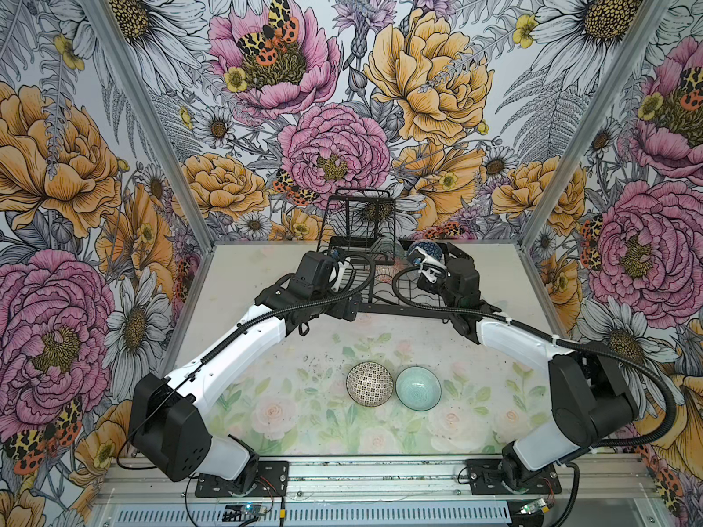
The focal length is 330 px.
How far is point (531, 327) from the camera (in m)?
0.56
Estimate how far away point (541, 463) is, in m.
0.61
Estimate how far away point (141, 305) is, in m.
0.90
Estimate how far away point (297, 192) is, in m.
1.11
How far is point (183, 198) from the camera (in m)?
1.09
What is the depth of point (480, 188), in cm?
110.7
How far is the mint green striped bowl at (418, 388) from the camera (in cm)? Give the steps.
Edge pixels: (394, 388), (441, 388)
Real size ≈ 11.7 cm
Size in pixels = 441 - 394 = 47 px
Distance = focal length * real size / size in pixels = 330 * 11.7 / 47 = 82.1 cm
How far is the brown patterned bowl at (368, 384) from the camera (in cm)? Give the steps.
Edge pixels: (352, 400), (385, 367)
Real size ≈ 12.0 cm
Size in pixels = sqrt((385 - 352)^2 + (400 - 367)^2) = 47 px
Distance = focal length * real size / size in pixels = 330 * 12.0 / 47 = 84.3 cm
